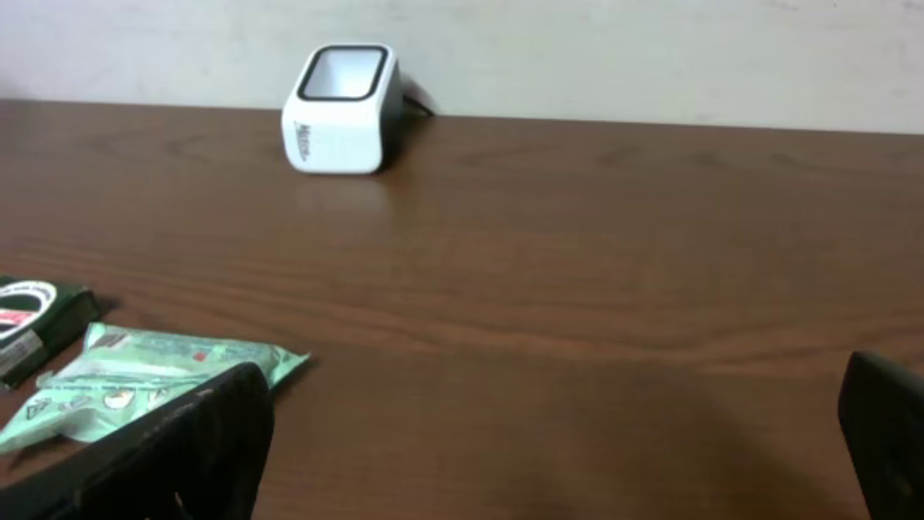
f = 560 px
Under 6.7 inches from my fingertips to the mint-green pouch at column 135, row 367? Answer yes or no.
Answer:
no
Is the green Zam-Buk box at column 47, row 310 positioned less than 21 inches from the arm's fingertips? Answer yes or no.
Answer:
yes
